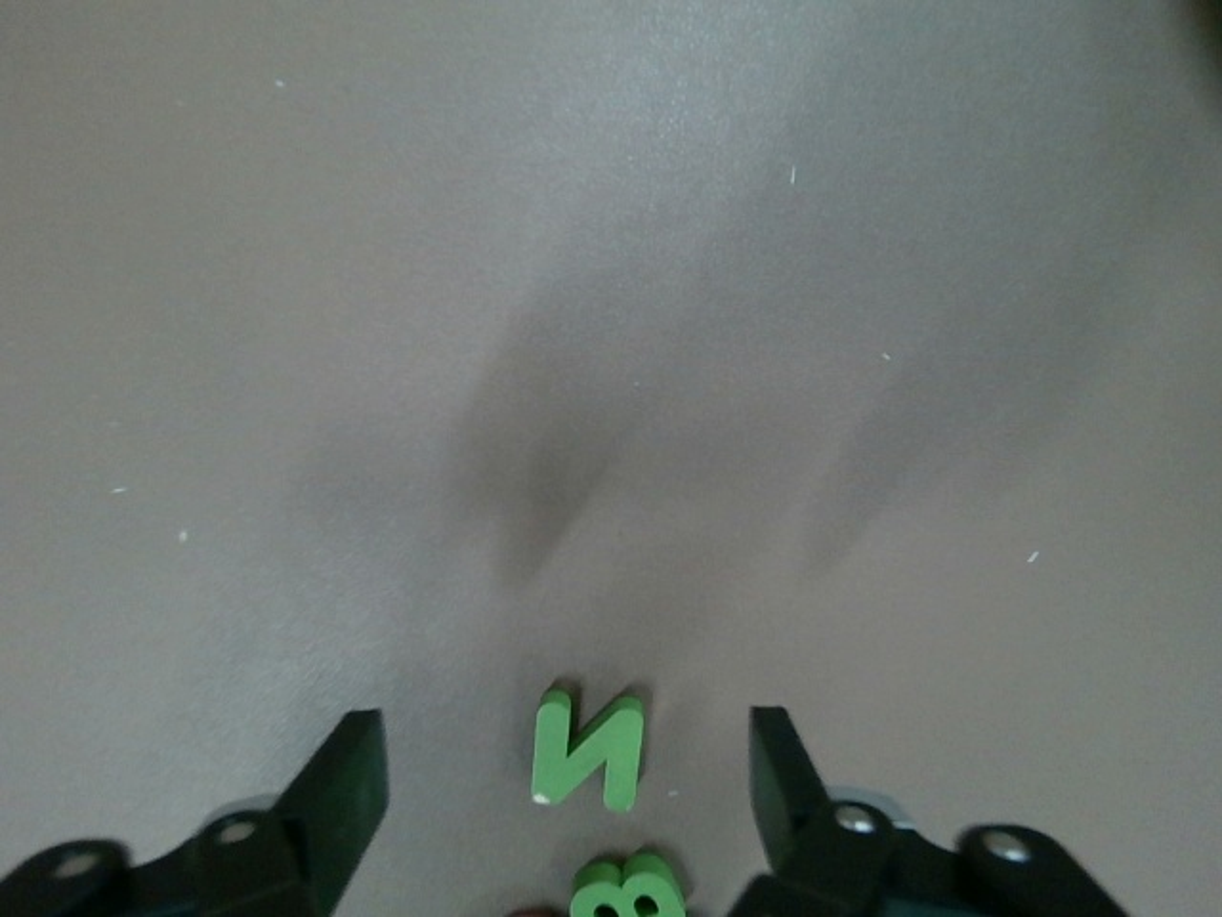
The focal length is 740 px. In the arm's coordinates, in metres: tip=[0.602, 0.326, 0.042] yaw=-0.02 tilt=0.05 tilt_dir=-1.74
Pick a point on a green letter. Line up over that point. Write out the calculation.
Green letter: at (613, 740)
Going straight down, the gripper lands at: (576, 646)
Error right in the image ≈ 0.011 m
Error up in the image ≈ -0.027 m
Image right, in the arm's axes = (cos(yaw), sin(yaw)) = (cos(-0.02), sin(-0.02)) = (1.000, -0.020)
Image up, in the arm's axes = (-sin(yaw), cos(yaw)) = (0.020, 1.000)
Move = error right × image right + error up × image up = 0.011 × (1.000, -0.020) + (-0.027) × (0.020, 1.000) = (0.010, -0.027) m
New position = tip + move = (0.602, 0.326) + (0.010, -0.027) = (0.612, 0.299) m
Distance to move = √(0.010² + (-0.027)²) = 0.029 m
Already lined up (within 0.02 m)? 0.029 ≥ 0.02, so no
